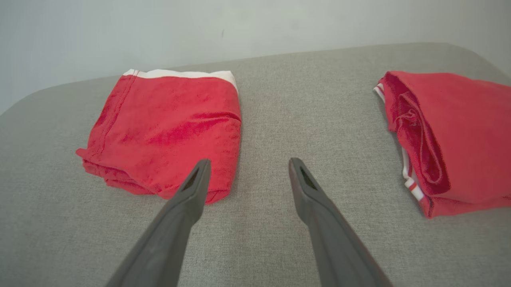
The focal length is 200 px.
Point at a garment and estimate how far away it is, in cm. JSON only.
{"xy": [167, 127], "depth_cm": 20.9}
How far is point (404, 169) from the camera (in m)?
0.185
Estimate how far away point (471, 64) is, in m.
0.300
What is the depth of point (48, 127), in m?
0.324
